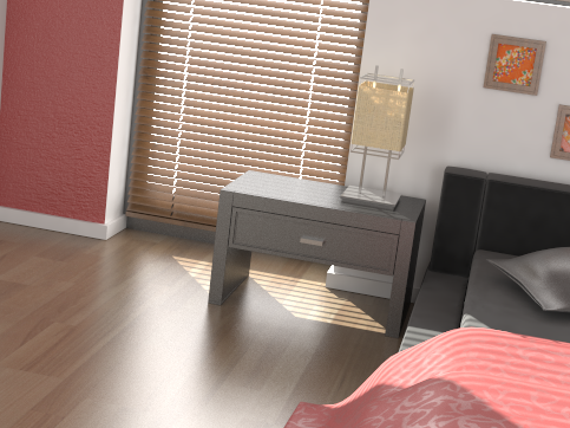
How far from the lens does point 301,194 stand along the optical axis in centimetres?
379

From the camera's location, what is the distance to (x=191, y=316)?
12.0 ft

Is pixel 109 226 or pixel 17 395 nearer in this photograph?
pixel 17 395

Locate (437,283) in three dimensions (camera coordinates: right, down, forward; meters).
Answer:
(0.54, 0.25, 3.73)

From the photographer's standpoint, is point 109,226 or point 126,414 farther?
point 109,226

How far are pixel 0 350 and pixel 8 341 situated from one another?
8cm

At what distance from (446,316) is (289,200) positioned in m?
0.70

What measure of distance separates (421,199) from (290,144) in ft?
2.24

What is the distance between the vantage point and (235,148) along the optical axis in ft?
14.6

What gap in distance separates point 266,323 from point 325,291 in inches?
19.0

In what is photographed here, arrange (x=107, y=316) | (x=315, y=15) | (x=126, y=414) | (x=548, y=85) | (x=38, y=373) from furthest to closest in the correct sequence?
(x=315, y=15)
(x=548, y=85)
(x=107, y=316)
(x=38, y=373)
(x=126, y=414)

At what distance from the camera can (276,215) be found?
3.68 metres

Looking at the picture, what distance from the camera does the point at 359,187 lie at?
3.83 metres

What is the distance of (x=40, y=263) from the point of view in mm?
4031

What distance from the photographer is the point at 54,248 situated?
4227 mm

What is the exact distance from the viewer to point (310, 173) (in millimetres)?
4366

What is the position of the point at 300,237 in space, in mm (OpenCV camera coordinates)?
(55, 80, 3687)

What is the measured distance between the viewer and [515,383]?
2.44 m

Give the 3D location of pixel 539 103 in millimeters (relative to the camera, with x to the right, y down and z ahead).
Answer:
(944, -409, 3831)

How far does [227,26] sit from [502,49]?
3.80 feet

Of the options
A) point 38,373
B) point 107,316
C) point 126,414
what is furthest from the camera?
point 107,316

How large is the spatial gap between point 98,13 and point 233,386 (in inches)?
71.8
